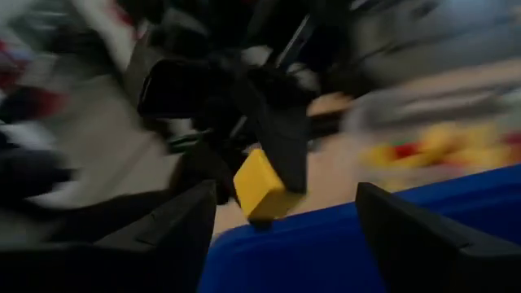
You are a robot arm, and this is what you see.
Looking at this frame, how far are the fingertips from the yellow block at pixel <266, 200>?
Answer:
Approximately 0.039 m.
